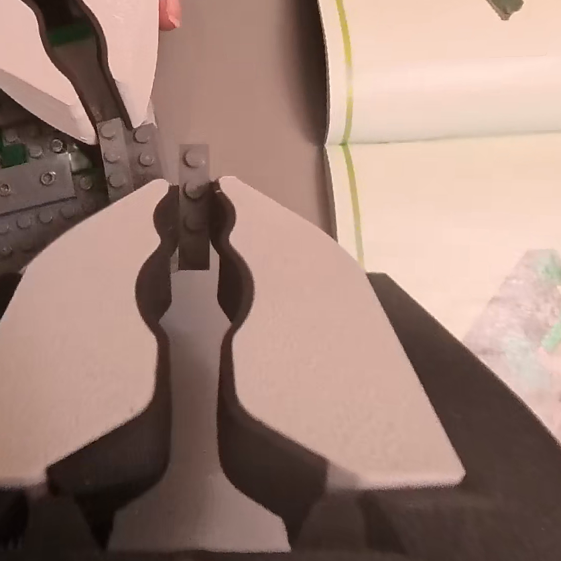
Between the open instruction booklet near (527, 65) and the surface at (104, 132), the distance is 145 mm.
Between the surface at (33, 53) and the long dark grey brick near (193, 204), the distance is 63 mm.
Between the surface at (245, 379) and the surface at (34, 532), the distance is 32 mm.
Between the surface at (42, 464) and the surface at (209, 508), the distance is 130 mm.
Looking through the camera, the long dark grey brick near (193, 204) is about 133 mm away.
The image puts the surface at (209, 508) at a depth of 183 mm.
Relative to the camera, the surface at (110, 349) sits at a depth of 79 mm.
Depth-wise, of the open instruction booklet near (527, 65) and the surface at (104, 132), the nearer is the surface at (104, 132).
